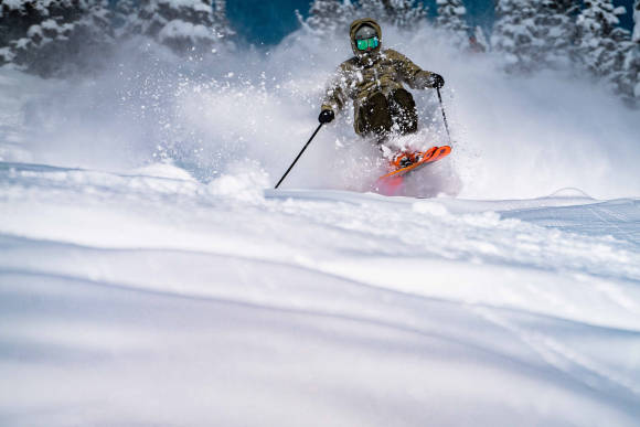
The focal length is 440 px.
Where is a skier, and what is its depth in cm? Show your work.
Pixel: (376, 85)
Endpoints: (355, 20), (392, 131)
Apparent size = √((392 − 355)² + (131 − 20)²) = 117 px
True size ≈ 102.6 cm
Depth = focal length × true size / apparent size = 440 × 102.6 / 117 = 385.8 cm
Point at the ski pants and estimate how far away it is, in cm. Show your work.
Pixel: (387, 114)
Endpoints: (356, 119), (415, 109)
Apparent size = √((415 − 356)² + (119 − 109)²) = 60 px
True size ≈ 48.6 cm
Depth = focal length × true size / apparent size = 440 × 48.6 / 60 = 356.4 cm
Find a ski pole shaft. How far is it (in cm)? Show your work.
Pixel: (299, 156)
Endpoints: (276, 188), (322, 124)
Apparent size = √((322 − 276)² + (188 − 124)²) = 79 px
True size ≈ 58.3 cm
Depth = focal length × true size / apparent size = 440 × 58.3 / 79 = 324.7 cm
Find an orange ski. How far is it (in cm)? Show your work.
Pixel: (402, 170)
Endpoints: (375, 190), (448, 146)
Apparent size = √((448 − 375)² + (190 − 146)²) = 85 px
True size ≈ 69.7 cm
Depth = focal length × true size / apparent size = 440 × 69.7 / 85 = 360.8 cm
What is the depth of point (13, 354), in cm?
108.2
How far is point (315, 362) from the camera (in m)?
1.15
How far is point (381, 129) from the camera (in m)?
3.69
